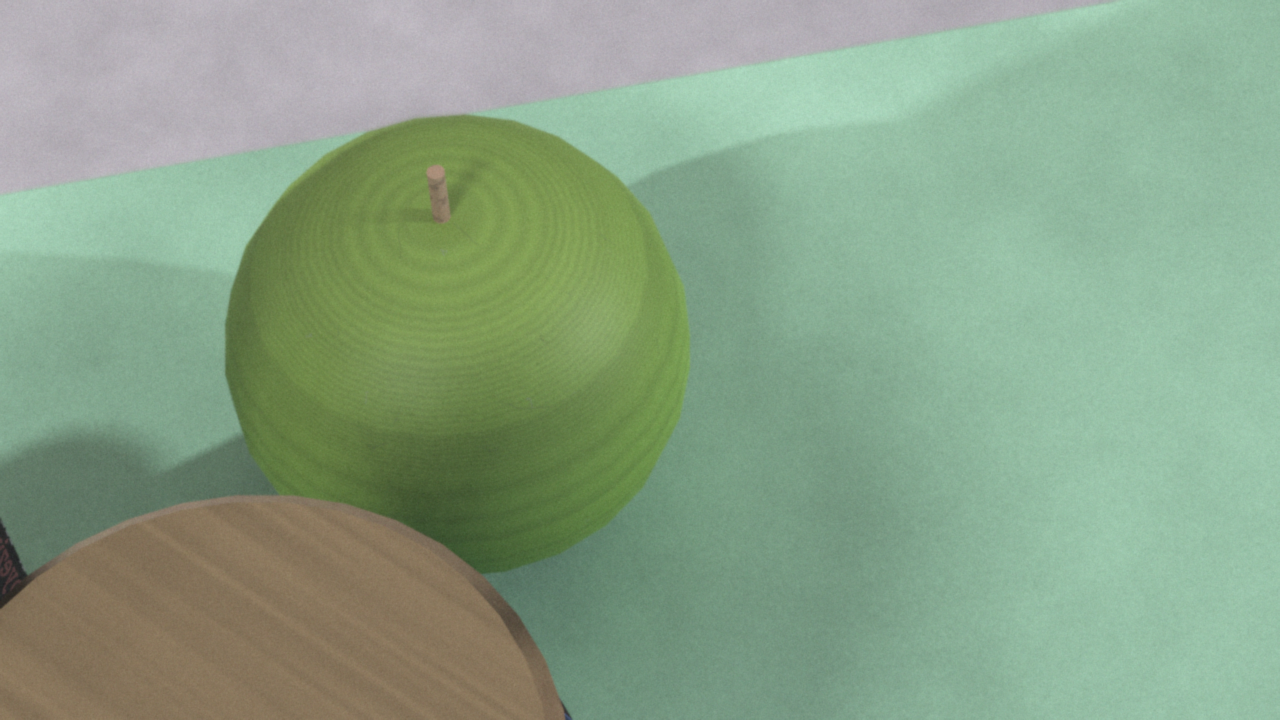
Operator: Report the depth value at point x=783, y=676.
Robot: 37 centimetres.
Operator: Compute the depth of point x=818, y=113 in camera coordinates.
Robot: 44 centimetres.
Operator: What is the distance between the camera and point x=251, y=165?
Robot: 43 centimetres.
